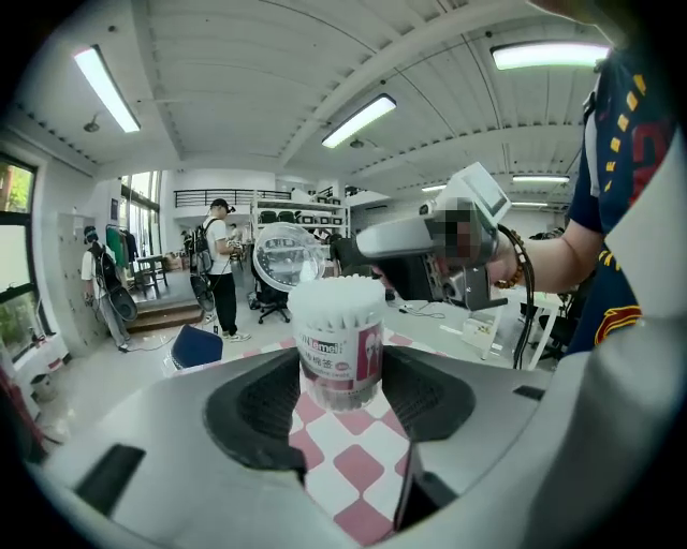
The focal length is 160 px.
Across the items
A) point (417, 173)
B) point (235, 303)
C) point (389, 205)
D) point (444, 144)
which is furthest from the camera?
point (389, 205)

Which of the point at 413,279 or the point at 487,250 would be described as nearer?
the point at 487,250

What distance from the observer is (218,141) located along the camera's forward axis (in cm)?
186.6

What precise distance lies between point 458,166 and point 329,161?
120.64 inches

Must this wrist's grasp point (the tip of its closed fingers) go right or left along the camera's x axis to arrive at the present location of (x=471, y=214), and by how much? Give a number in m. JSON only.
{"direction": "right", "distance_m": 0.116}

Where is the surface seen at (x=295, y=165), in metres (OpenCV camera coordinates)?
(-1.037, -2.363, 3.203)

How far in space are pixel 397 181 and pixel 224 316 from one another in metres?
5.338

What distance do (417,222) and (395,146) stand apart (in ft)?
11.460

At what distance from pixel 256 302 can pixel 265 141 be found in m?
2.886

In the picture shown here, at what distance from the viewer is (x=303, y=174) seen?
11.168ft

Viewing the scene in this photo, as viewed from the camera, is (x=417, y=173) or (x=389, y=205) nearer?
(x=417, y=173)

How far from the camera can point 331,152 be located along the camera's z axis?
9.478 ft

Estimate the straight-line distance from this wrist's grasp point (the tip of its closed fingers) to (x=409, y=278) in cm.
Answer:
11.2

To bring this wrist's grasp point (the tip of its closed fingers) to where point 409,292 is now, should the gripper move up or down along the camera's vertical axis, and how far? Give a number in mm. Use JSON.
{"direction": "up", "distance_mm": 26}

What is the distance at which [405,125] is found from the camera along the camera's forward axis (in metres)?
1.899

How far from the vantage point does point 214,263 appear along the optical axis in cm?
144.7

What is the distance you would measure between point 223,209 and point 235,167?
74.95 inches

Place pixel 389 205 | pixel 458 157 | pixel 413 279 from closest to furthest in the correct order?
pixel 413 279, pixel 458 157, pixel 389 205

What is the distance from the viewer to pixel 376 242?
0.434 ft

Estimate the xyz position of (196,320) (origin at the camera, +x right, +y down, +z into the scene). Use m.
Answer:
(-2.300, 0.794, 2.004)

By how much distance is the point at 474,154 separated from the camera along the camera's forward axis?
2283 mm

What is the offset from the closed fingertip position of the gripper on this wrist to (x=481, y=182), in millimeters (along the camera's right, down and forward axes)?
(142, -148, 19)

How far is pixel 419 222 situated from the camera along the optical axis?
13.2cm

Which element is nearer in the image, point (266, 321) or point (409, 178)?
point (266, 321)

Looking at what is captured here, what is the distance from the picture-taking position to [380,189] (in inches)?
187.40

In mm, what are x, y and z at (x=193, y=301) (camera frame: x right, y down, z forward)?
(-2774, 594, 2381)

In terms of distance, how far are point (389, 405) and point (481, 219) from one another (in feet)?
1.388
